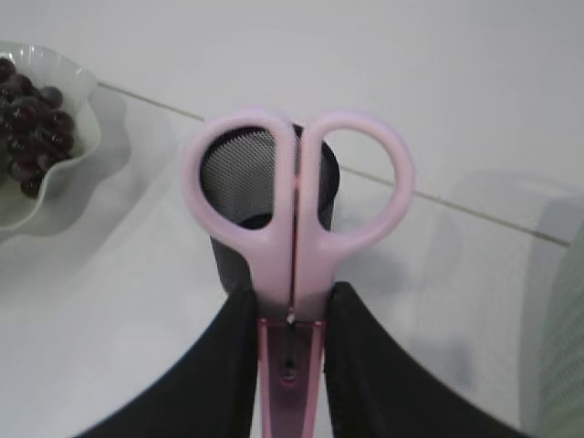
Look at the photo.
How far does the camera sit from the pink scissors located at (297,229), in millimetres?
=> Roughly 109 millimetres.
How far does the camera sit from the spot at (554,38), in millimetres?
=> Roughly 507 millimetres.
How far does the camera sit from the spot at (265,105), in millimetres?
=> Roughly 444 millimetres.
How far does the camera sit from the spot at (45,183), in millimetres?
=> Roughly 311 millimetres.
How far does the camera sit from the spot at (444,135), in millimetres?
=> Roughly 417 millimetres.
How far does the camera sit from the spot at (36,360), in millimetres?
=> Roughly 295 millimetres.
